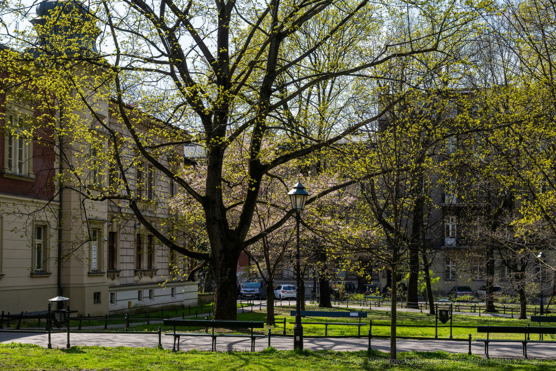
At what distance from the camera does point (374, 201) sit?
508 inches

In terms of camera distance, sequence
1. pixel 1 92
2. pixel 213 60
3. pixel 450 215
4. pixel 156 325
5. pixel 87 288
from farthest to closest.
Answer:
pixel 450 215 > pixel 87 288 > pixel 156 325 > pixel 213 60 > pixel 1 92

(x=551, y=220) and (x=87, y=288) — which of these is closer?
(x=551, y=220)

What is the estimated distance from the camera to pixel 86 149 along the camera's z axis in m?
25.9

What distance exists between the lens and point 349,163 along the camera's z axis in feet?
54.1

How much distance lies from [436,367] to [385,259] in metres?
2.60

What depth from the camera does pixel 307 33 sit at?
2421cm

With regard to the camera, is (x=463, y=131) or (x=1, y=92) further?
(x=463, y=131)

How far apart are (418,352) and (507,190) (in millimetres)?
13656

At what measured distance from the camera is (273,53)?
16.4 meters

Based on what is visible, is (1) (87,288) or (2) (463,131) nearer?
(2) (463,131)

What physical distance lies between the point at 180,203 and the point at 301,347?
19348 millimetres

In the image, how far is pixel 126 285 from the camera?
100ft

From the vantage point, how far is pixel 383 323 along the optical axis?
2214cm

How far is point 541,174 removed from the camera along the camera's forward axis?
51.1ft

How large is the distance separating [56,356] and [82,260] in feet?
44.4

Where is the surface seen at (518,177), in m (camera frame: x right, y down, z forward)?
(6.75, -0.23, 15.37)

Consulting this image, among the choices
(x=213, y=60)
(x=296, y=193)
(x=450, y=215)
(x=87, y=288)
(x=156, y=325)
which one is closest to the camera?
(x=296, y=193)

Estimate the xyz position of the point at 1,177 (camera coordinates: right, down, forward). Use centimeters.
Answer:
(-1087, -30, 2163)

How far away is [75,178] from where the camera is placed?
1011 inches

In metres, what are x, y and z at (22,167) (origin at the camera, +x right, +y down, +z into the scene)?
(-10.74, -0.76, 23.03)

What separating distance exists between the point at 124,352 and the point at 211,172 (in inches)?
240

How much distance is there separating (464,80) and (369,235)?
33.3ft
